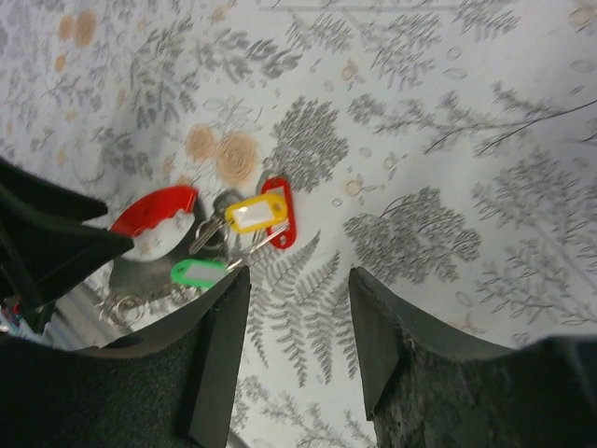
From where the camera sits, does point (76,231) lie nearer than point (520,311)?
no
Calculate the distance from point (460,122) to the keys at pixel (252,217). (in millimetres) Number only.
139
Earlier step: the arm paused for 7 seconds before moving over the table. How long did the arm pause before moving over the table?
7 seconds
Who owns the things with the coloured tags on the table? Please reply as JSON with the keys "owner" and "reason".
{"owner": null, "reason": "The photo doesn't show who they belong to."}
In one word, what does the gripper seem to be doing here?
Grasping
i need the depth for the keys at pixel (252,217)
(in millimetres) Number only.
249
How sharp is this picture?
Somewhat soft and blurry
